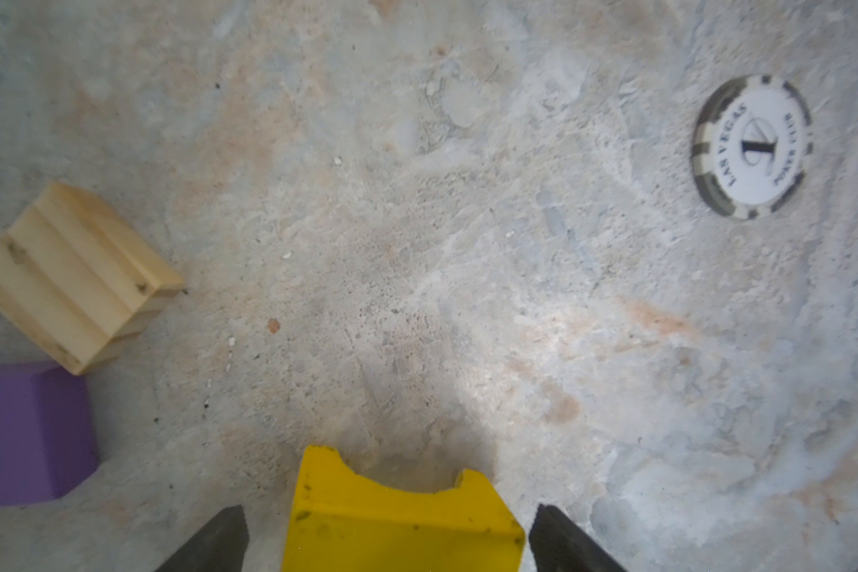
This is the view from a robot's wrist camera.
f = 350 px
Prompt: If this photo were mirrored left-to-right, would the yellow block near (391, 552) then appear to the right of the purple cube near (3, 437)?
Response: no

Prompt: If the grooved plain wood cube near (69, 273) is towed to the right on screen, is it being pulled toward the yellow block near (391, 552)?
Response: yes

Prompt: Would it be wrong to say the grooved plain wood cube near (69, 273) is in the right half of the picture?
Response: yes

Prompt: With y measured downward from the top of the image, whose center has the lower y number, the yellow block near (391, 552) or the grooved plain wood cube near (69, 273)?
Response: the grooved plain wood cube

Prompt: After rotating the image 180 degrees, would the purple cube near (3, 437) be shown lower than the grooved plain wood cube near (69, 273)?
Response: no

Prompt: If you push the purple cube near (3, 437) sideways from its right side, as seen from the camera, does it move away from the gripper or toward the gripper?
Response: away from the gripper

